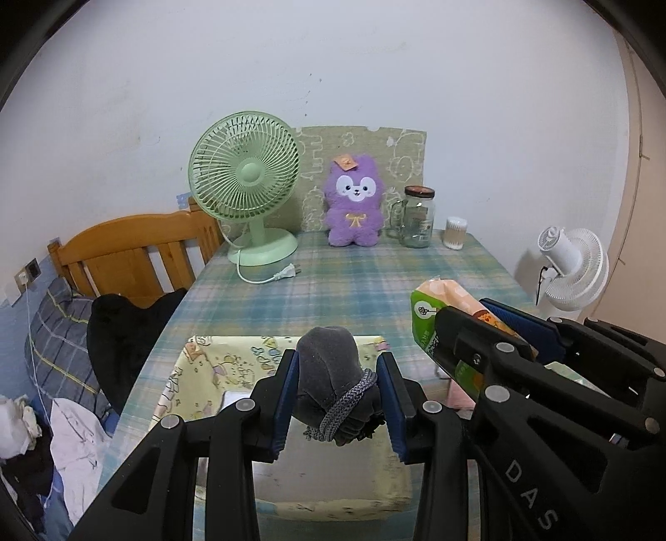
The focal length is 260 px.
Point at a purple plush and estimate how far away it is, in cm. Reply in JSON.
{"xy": [352, 192], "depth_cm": 55.0}
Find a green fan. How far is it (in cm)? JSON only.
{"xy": [244, 164], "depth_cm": 38.3}
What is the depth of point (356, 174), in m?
0.553
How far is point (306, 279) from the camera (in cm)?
49.3
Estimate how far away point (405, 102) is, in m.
0.489
